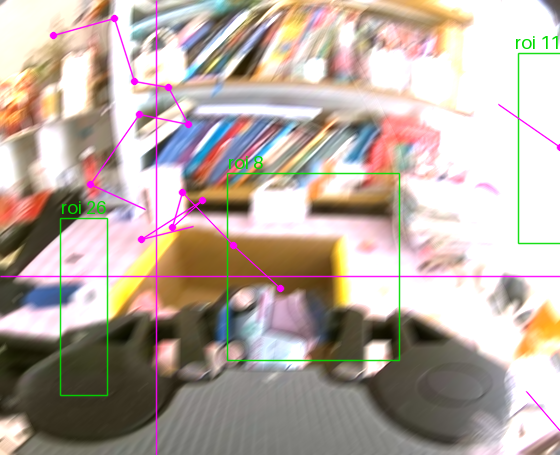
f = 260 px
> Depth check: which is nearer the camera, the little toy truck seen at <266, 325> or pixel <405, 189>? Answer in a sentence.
Between the little toy truck seen at <266, 325> and pixel <405, 189>, the one more in the foreground is the little toy truck seen at <266, 325>.
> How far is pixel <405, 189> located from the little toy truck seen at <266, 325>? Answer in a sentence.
The 3D distance between pixel <405, 189> and the little toy truck seen at <266, 325> comes to 52.5 cm.
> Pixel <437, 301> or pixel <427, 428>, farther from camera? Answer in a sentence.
Between pixel <427, 428> and pixel <437, 301>, the one that lies farther from the camera is pixel <437, 301>.
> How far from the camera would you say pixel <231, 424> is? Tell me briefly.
Pixel <231, 424> appears at a camera distance of 3.9 cm.
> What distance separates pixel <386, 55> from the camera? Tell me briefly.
The camera depth at pixel <386, 55> is 45.1 cm.
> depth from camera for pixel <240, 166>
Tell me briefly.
The distance between the lens and pixel <240, 166> is 68.6 cm.
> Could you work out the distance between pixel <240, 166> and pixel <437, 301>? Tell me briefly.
Straight-line distance, pixel <240, 166> to pixel <437, 301>: 56.6 cm.
